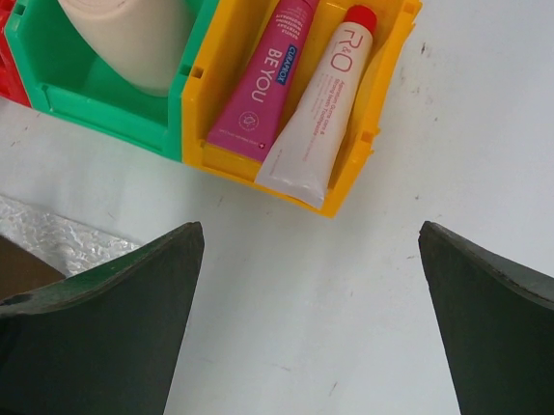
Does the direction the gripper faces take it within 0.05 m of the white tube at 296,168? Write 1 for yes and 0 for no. 0
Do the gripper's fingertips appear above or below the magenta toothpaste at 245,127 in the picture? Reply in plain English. The gripper's fingertips appear below the magenta toothpaste at 245,127 in the picture.
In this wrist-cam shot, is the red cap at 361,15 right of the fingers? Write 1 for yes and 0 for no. 1
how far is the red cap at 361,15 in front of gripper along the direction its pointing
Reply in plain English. The red cap at 361,15 lies ahead of the gripper tips, along the gripper axis, by 0.204 m.
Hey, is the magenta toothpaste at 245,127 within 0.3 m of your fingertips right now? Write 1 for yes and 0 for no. 1
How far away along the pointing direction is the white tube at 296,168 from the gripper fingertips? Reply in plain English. For the fingertips to be even with the white tube at 296,168, the arm must advance 0.091 m.
